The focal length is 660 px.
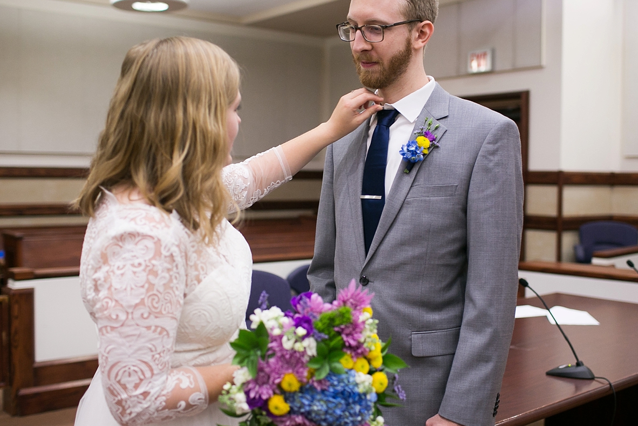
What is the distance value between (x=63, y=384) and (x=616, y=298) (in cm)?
331

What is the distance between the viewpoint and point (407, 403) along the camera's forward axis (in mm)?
1514

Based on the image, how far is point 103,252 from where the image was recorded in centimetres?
110

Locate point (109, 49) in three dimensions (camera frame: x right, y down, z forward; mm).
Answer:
(-2691, -2095, 8572)

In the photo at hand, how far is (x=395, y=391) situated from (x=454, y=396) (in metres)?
0.25

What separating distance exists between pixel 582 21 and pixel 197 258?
21.9ft

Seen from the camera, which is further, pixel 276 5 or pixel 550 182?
pixel 276 5

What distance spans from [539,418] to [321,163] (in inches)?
351

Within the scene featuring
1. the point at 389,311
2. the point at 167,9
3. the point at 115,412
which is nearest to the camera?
the point at 115,412

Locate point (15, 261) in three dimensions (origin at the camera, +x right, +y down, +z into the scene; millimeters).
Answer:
(-1900, 300, 4216)

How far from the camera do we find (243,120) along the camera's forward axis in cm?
944

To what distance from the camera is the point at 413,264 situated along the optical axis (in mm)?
1495

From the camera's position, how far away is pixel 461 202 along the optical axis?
1.48m

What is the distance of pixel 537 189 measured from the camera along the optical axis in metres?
7.02

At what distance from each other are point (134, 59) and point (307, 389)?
0.65 m

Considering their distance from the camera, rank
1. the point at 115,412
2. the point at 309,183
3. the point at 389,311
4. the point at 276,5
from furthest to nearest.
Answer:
the point at 309,183
the point at 276,5
the point at 389,311
the point at 115,412

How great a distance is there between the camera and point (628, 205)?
7.26m

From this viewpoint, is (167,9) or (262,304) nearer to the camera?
(262,304)

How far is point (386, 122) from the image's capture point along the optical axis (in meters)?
1.64

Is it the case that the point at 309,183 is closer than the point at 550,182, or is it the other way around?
the point at 550,182

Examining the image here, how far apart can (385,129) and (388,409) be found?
670 millimetres

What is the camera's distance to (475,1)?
24.0 ft

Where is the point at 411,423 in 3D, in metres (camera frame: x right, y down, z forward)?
(0.21, 0.48, 1.51)
